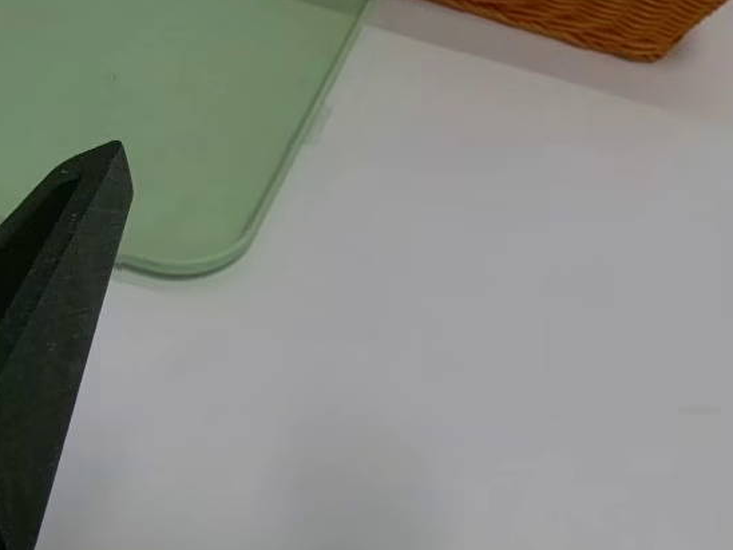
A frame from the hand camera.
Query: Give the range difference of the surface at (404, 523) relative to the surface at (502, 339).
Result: -2.3 inches
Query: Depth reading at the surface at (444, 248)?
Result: 15.4 inches
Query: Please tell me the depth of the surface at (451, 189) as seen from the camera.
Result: 16.4 inches
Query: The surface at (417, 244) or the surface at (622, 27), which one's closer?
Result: the surface at (417, 244)
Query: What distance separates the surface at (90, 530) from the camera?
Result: 11.3 inches
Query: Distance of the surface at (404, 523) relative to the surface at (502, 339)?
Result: 3.7 inches
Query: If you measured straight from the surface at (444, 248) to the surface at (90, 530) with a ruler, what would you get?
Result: 7.4 inches
